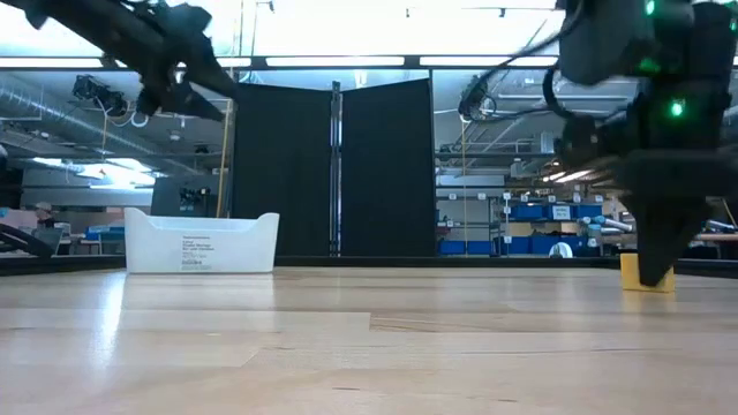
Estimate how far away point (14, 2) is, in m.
0.419
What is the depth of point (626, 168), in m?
0.242
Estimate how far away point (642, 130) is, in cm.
29.4
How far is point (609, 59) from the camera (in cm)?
25.3
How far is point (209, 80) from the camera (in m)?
0.442
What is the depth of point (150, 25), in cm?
43.6
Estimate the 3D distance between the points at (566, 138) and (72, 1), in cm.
50.1
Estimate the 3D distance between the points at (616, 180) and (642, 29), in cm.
9.7
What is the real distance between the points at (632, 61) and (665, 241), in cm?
13.0
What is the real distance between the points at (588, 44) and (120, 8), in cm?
46.6
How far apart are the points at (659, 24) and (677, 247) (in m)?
0.152
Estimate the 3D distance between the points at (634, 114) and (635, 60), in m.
0.053
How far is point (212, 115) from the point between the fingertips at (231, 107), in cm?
3.5
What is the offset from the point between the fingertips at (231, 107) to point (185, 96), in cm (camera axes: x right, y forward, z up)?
-6.3, 0.1, 1.6
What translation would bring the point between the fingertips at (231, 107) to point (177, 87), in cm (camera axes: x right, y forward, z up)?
-7.2, -0.1, 2.8
